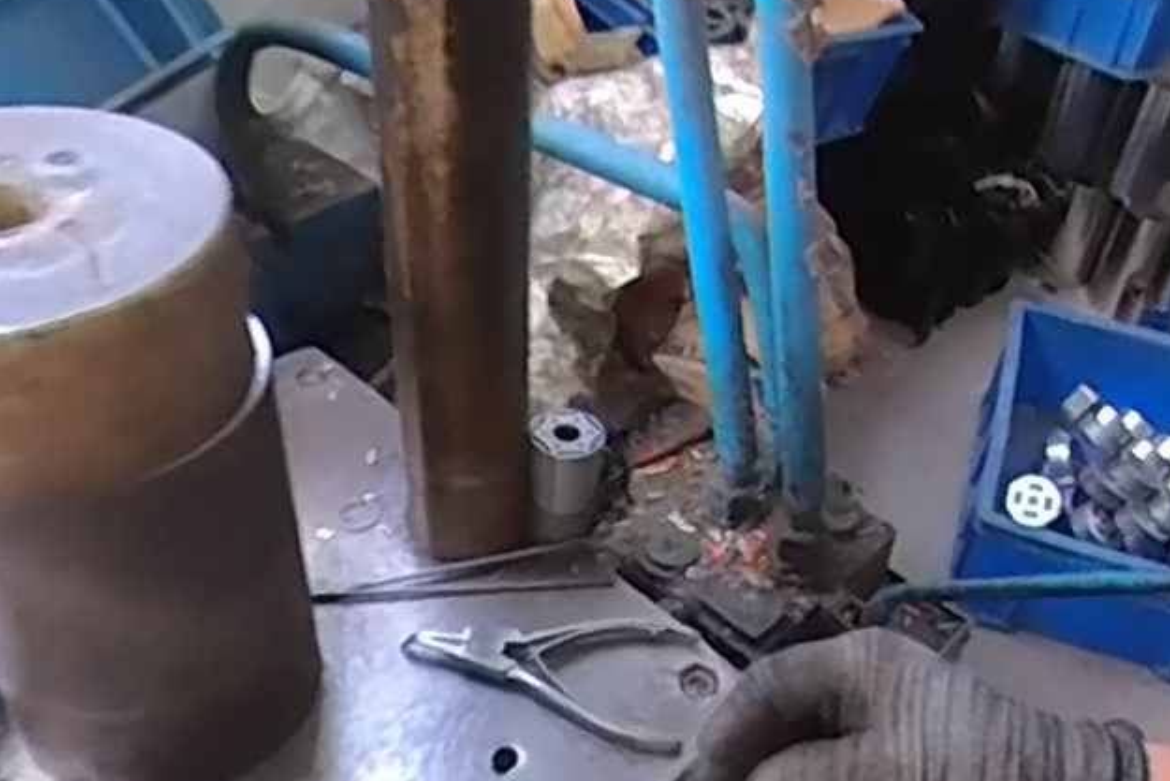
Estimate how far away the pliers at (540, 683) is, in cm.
56.9
